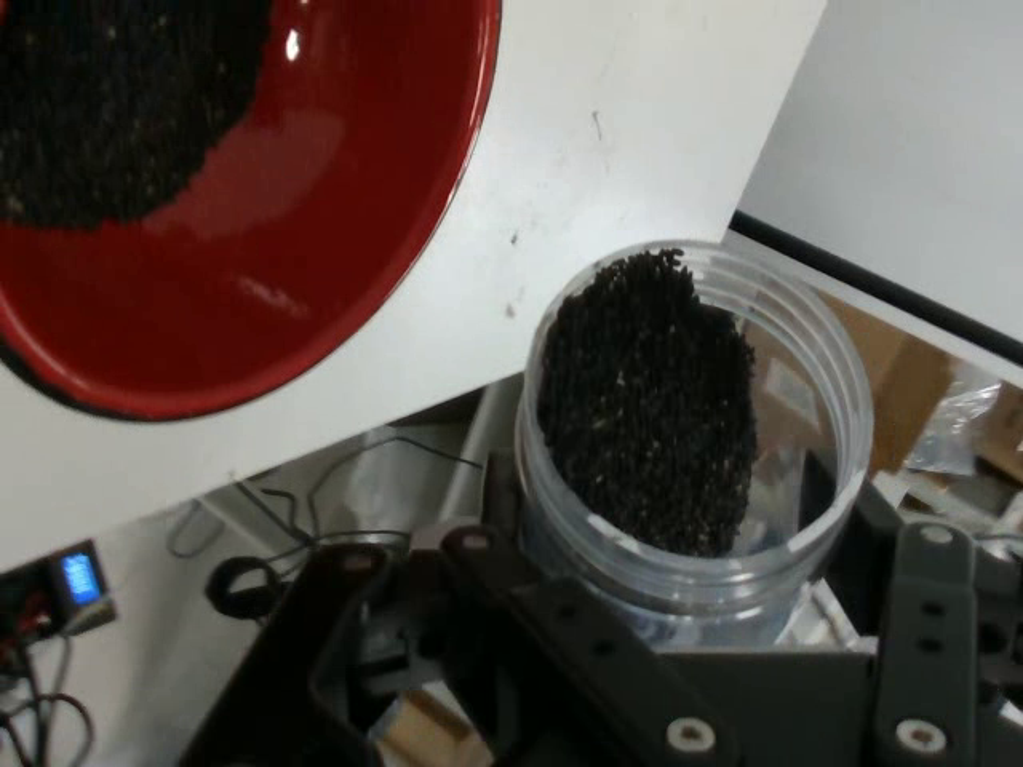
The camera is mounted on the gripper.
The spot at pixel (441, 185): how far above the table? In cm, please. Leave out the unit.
6.0
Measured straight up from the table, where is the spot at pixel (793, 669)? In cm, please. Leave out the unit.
21.4
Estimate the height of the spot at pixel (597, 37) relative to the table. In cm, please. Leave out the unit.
0.0
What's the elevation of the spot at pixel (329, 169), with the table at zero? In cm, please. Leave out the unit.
3.3
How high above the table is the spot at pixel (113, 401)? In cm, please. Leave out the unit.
6.2
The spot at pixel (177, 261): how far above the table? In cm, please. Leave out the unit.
2.6
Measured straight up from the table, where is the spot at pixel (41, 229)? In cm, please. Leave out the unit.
1.9
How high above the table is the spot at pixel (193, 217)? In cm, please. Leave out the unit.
1.8
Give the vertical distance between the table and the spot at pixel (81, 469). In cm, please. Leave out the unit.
0.0
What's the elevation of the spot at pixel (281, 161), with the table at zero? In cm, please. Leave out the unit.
2.3
